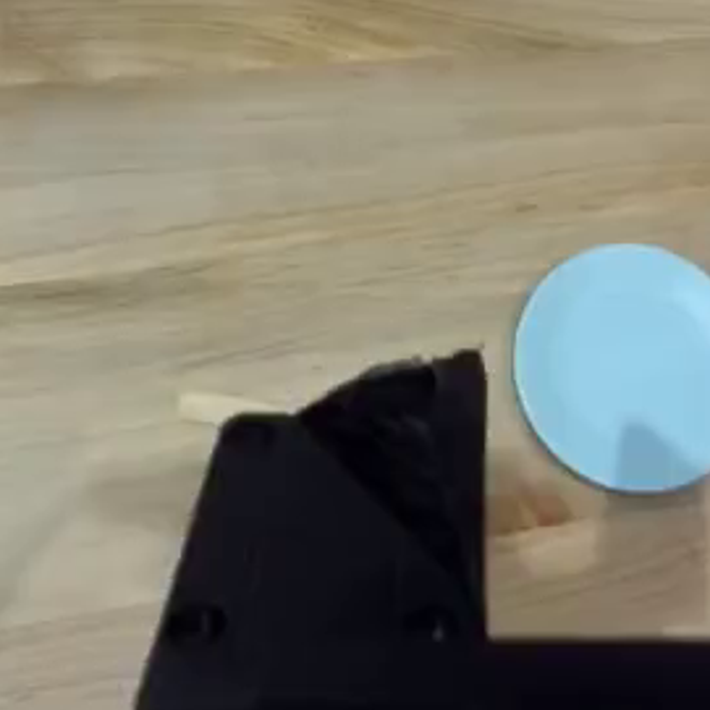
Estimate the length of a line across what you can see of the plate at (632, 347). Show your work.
True span ≈ 11.4 cm
Opposite edges: (635, 244), (635, 491)
Span in the image = 491 − 244 = 247 px
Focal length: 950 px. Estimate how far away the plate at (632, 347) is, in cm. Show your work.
Depth = focal length × true span / span in the image = 950 × 11.4 / 247 = 43.8 cm
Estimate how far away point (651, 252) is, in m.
0.45
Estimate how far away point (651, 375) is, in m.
0.44
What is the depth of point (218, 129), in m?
0.44
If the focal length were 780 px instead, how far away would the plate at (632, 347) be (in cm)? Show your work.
Depth = focal length × true span / span in the image = 780 × 11.4 / 247 = 36.0 cm
